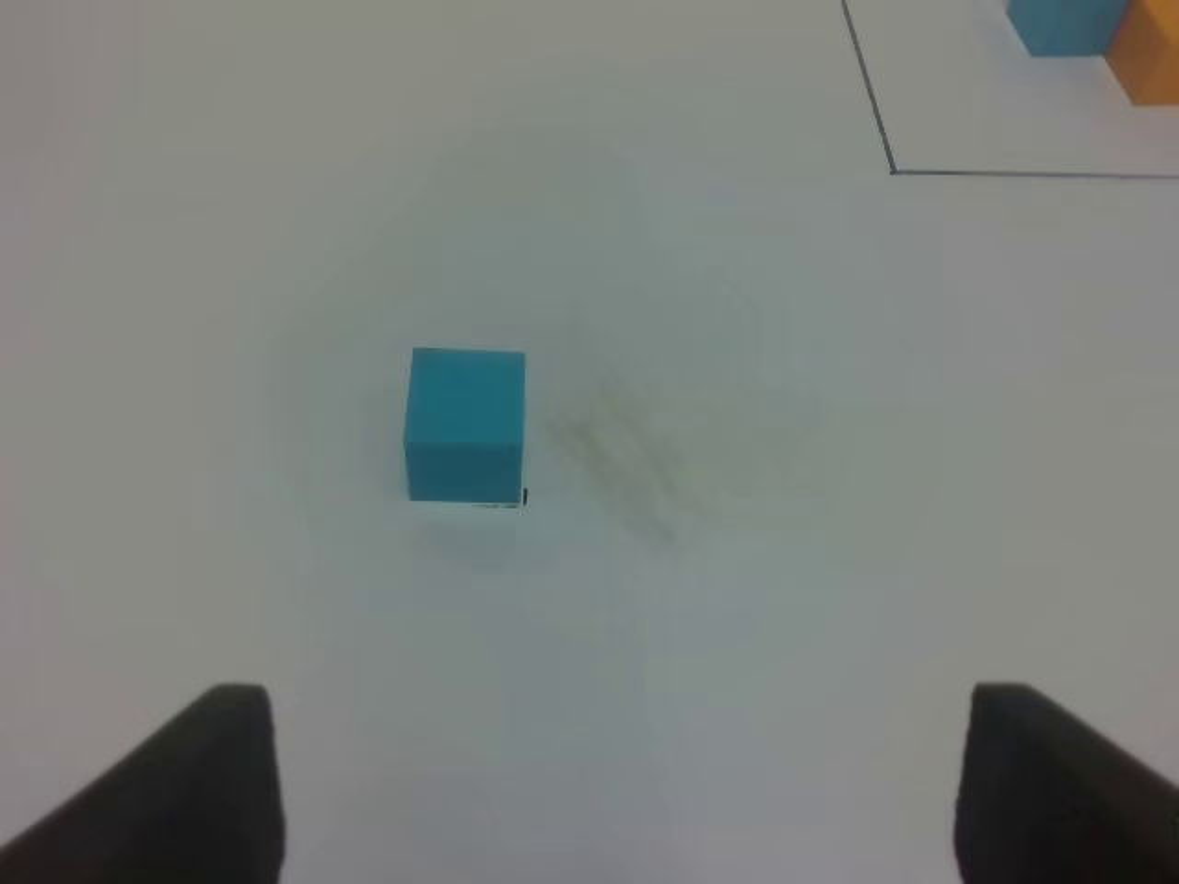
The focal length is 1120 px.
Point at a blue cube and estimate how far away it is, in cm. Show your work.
Position in the image: (466, 424)
Opposite edges: (466, 350), (466, 503)
Size in pixels = 503 − 350 = 153 px
Physical size ≈ 5.5 cm
Depth = focal length × physical size ÷ size in pixels = 1120 × 5.5 ÷ 153 = 40.3 cm
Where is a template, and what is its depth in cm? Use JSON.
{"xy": [1085, 28], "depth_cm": 56.5}
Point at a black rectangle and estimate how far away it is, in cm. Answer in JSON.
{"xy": [892, 170], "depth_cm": 51.8}
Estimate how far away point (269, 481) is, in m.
0.41
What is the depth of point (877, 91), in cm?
54.9
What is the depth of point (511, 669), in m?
0.38
